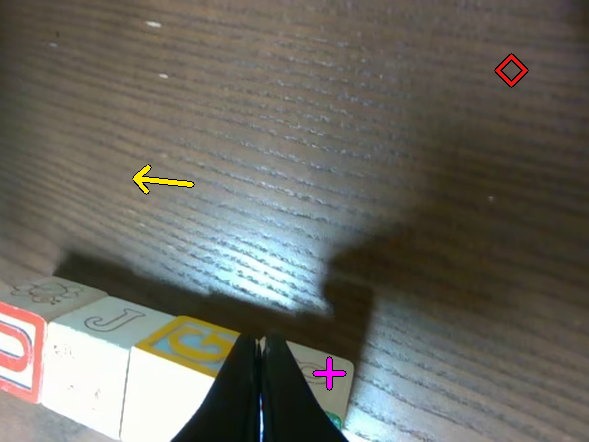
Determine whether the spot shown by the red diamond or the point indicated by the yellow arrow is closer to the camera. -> spot shown by the red diamond
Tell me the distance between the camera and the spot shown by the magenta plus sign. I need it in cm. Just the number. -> 11.8
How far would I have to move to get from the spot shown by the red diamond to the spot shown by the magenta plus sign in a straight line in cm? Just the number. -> 9.5
